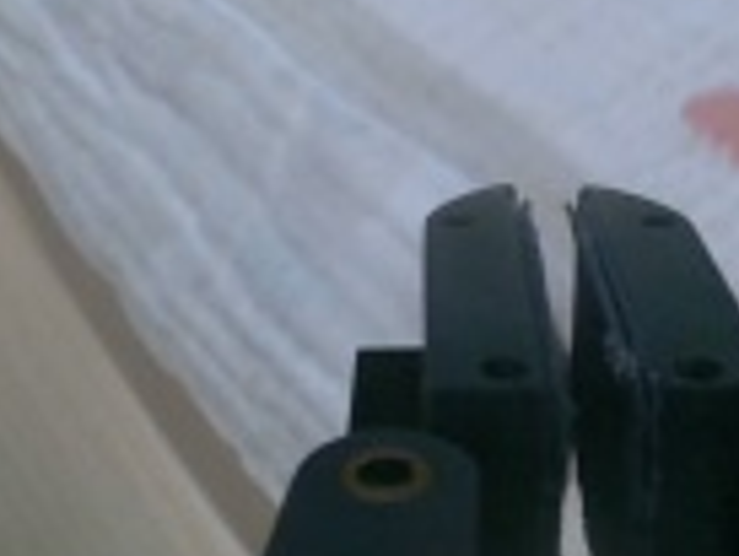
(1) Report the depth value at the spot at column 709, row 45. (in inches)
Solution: 8.0 inches
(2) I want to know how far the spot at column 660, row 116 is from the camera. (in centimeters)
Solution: 19.6 centimeters
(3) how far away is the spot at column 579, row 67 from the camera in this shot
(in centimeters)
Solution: 20.7 centimeters
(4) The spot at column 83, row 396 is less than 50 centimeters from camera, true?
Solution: yes
